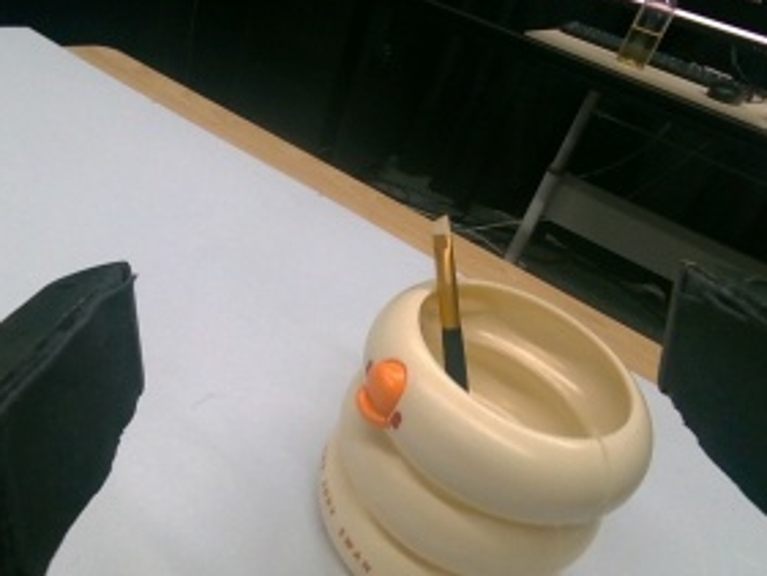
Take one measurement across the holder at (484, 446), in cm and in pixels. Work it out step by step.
Actual span ≈ 8.8 cm
Edges: (352, 385), (602, 519)
Apparent span = sqrt((602 - 352)^2 + (519 - 385)^2) = 284 px
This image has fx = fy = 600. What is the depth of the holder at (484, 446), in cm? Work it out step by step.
Depth = focal length * actual span / apparent span = 600 * 8.8 / 284 = 18.6 cm
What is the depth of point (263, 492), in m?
0.247
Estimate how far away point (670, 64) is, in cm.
134.1
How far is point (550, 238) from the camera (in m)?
2.045
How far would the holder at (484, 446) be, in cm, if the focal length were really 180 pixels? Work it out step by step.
Depth = focal length * actual span / apparent span = 180 * 8.8 / 284 = 5.6 cm
